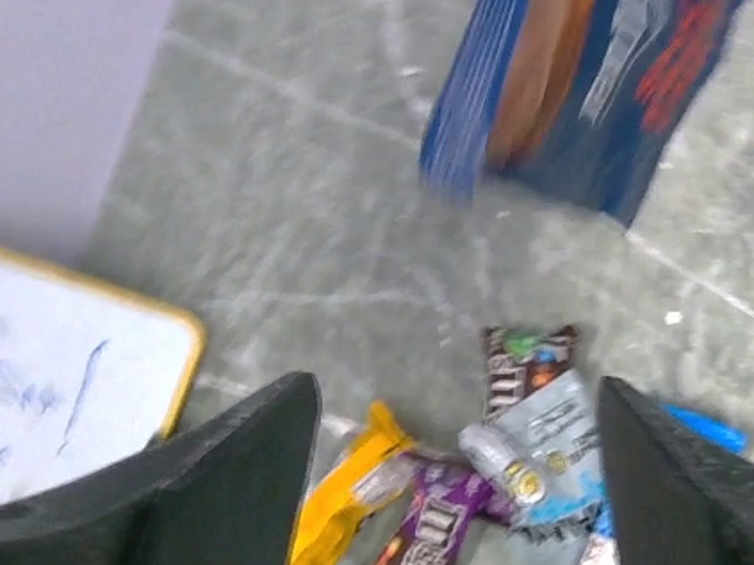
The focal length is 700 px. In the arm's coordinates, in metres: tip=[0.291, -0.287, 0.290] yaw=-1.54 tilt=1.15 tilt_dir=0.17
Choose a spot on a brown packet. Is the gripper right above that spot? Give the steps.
Brown packet: pixel (523, 359)
Going straight down, the gripper lands at: (640, 460)
Error right in the picture ≈ -0.062 m
Error up in the picture ≈ 0.058 m
Picture right, in the arm's axes = (cos(yaw), sin(yaw)) = (cos(-1.54), sin(-1.54)) = (0.031, -1.000)
Picture up, in the arm's axes = (-sin(yaw), cos(yaw)) = (1.000, 0.031)
Move = error right * picture right + error up * picture up = -0.062 * (0.031, -1.000) + 0.058 * (1.000, 0.031) = (0.056, 0.064) m
Target = tip + move = (0.291, -0.287) + (0.056, 0.064) = (0.347, -0.223) m
Distance to move = sqrt(0.056^2 + 0.064^2) = 0.085 m
Lined up (within 0.02 m)? 0.085 >= 0.02, so no
